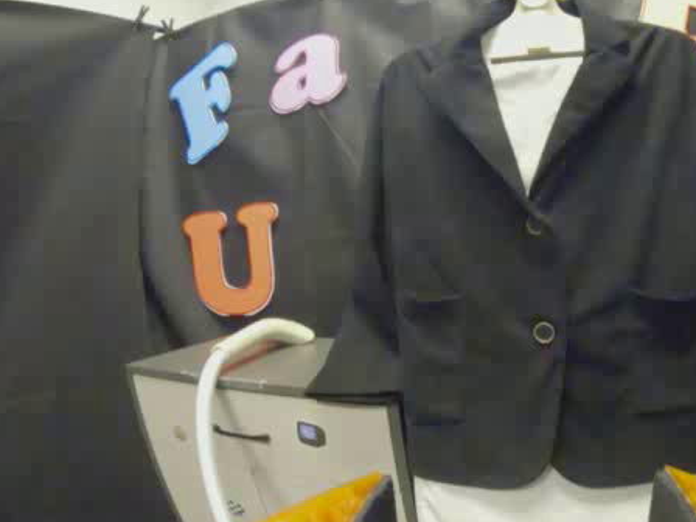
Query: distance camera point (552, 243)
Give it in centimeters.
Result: The distance from the camera to point (552, 243) is 47.1 centimeters.
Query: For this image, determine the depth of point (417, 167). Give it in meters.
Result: Point (417, 167) sits 0.561 meters from the camera.
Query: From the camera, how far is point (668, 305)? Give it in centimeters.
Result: Point (668, 305) has a depth from the camera of 41.4 centimeters.
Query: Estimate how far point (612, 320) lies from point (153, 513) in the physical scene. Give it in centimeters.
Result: As the crow flies, point (153, 513) to point (612, 320) is 133.6 centimeters.
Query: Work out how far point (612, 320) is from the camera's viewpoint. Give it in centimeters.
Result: The distance from the camera to point (612, 320) is 44.0 centimeters.
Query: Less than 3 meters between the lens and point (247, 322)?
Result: Yes
